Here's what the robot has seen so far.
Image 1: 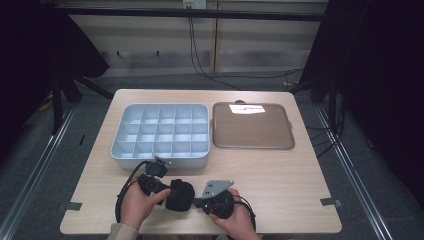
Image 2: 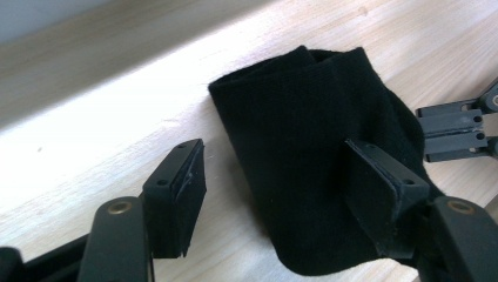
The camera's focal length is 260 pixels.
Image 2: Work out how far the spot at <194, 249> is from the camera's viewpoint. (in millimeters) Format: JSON {"result_mm": 117}
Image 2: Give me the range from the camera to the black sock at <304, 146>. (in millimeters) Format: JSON {"result_mm": 90}
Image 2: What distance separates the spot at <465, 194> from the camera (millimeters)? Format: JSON {"result_mm": 173}
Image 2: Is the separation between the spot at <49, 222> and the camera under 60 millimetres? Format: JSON {"result": false}
